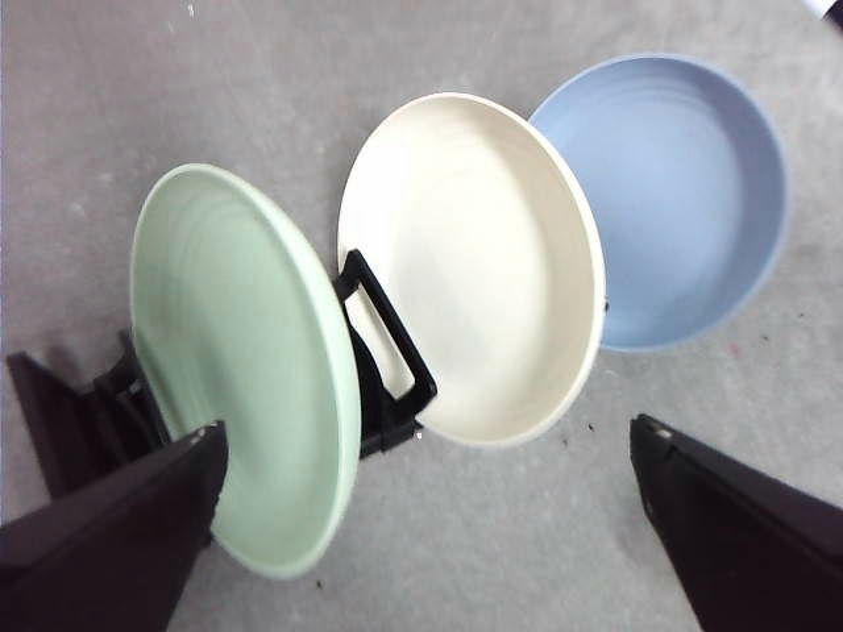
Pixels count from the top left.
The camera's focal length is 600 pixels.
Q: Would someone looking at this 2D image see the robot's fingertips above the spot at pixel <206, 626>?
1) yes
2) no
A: 1
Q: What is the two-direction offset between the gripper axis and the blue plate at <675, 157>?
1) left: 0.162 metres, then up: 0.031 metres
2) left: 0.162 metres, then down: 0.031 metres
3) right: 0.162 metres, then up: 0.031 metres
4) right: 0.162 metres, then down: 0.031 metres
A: 3
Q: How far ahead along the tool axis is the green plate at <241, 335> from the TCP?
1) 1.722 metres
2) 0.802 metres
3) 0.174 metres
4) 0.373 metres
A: 3
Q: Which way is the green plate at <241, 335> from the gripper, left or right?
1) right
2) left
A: 2
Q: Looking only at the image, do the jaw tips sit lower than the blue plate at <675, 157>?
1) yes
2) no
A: 1
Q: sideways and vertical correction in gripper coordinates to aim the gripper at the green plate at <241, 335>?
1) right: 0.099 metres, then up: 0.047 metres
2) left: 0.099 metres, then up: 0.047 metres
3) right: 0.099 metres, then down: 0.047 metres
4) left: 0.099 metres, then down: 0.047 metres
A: 4
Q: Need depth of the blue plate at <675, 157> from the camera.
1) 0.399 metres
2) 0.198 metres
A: 1
